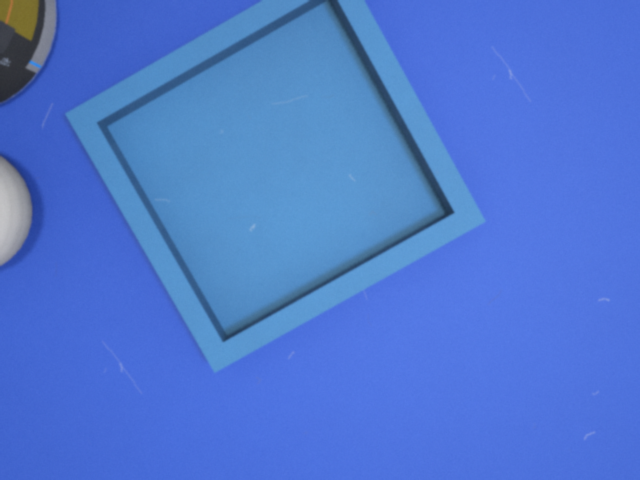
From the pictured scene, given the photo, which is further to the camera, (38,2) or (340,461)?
(340,461)

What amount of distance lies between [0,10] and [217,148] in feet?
0.24

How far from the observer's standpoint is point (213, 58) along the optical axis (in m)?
0.20

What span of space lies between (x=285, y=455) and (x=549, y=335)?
101 mm

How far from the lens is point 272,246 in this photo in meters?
0.21

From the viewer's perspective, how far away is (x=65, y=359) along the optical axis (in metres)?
0.22

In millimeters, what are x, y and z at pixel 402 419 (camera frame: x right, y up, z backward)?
(29, -63, -219)

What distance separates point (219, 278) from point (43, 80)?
90 mm

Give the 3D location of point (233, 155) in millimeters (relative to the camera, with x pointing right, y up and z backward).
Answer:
(-29, 29, -212)

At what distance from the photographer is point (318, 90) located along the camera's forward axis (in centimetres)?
21.0

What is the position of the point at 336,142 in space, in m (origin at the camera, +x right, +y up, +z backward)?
(0.006, 0.033, -0.211)

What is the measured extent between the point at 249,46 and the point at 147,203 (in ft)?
0.20

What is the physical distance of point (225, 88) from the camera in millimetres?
210

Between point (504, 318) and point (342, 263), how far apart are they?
60 millimetres

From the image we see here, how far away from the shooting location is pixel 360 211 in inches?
8.36

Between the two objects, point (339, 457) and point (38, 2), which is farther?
point (339, 457)

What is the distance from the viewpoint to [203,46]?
0.20 metres

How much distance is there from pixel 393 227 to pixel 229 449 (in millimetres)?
96

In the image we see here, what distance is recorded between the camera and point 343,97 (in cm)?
21.1

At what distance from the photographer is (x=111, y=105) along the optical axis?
0.659ft
